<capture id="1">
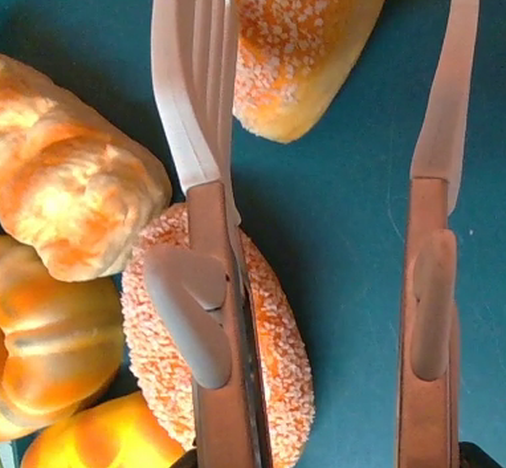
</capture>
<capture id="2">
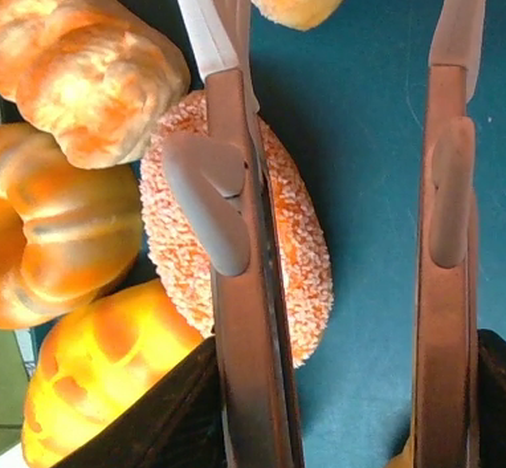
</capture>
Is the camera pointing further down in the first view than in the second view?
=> no
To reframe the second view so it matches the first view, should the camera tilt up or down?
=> up
